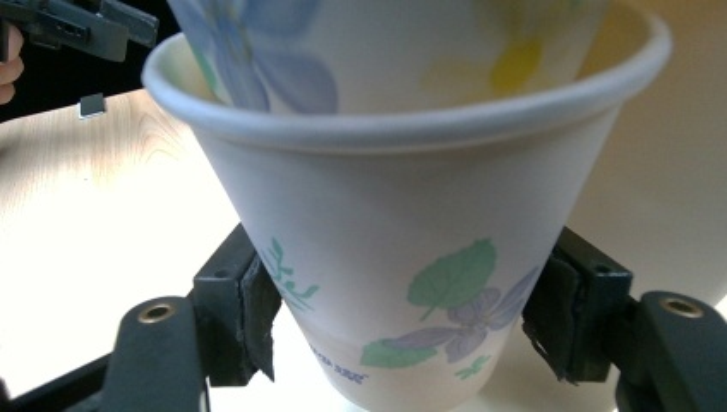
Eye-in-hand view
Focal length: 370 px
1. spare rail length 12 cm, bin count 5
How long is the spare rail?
12 cm
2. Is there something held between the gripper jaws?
Yes, the jaws have something between them.
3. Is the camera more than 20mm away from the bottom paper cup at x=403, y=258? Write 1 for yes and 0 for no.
1
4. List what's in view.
Two nested floral paper cups, black gripper jaws, light wood-grain surface, part of a hand, dark device at top left
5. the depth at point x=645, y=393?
62mm or so.
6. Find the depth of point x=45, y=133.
Close to 331mm.
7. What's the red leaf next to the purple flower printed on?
The leaf is green; it's on a paper cup.
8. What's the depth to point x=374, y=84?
Estimated at 47mm.
